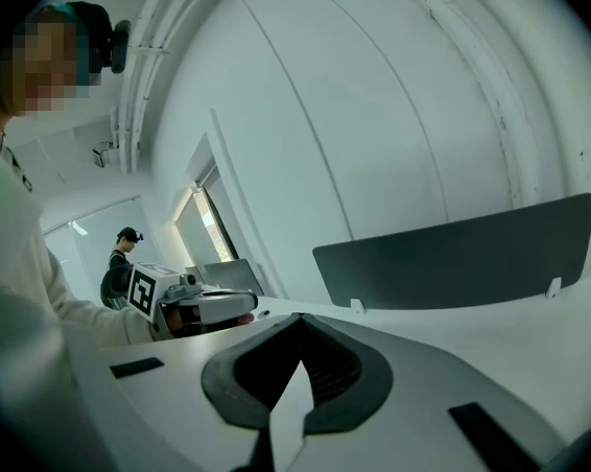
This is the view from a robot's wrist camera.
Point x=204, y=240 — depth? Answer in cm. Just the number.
162.1
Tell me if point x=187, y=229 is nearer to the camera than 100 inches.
Yep
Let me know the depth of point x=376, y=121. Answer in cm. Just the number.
35.7
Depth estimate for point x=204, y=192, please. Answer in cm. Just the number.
136.3
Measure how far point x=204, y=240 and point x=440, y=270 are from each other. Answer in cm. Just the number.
190.4
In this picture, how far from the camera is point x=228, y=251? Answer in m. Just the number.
1.457
